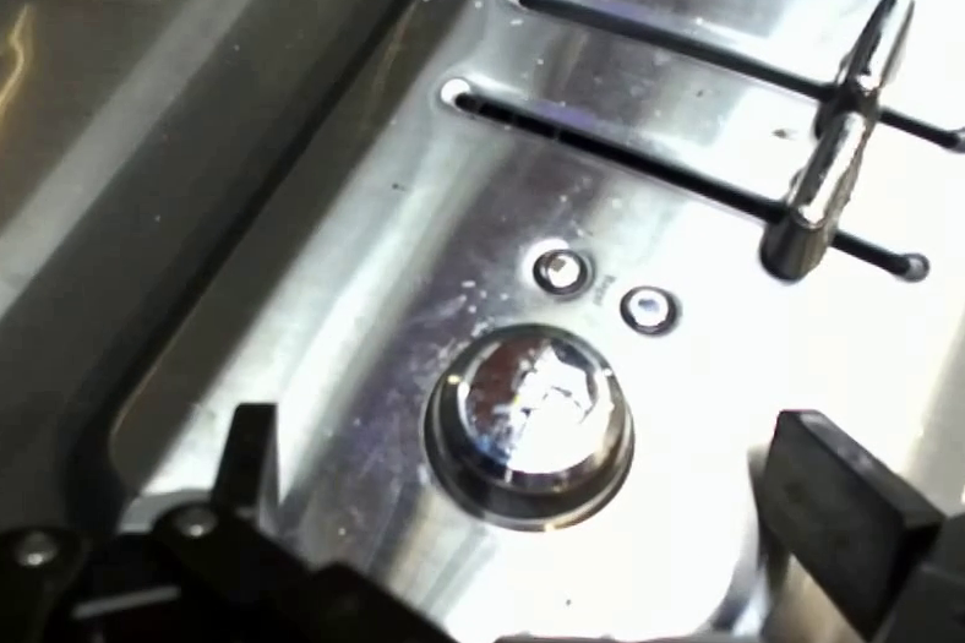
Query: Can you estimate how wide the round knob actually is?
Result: Somewhere near 3.8 cm.
